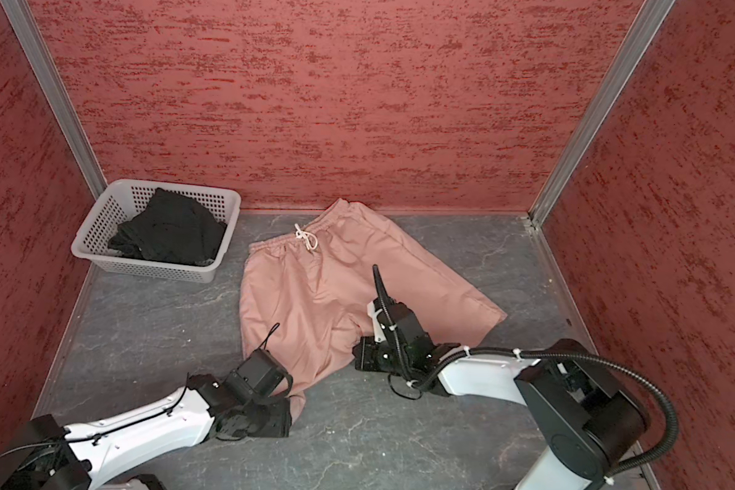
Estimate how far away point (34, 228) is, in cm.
92.5
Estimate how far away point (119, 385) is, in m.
0.921
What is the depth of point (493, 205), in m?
1.272
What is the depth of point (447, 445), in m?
0.853
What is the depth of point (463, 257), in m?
1.152
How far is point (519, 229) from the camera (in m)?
1.221
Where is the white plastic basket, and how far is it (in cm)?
(117, 201), 116.0 cm
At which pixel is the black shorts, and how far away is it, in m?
(159, 231), 1.080 m
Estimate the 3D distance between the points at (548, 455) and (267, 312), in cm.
60.9
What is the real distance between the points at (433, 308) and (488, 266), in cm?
22.1
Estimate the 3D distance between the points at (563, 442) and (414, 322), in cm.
29.5
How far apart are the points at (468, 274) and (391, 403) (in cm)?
39.8
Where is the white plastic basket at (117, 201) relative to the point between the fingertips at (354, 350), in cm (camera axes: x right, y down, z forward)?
-59.3, -34.1, 20.6
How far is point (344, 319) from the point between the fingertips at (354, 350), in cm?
7.0
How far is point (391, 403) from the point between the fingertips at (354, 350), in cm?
12.9
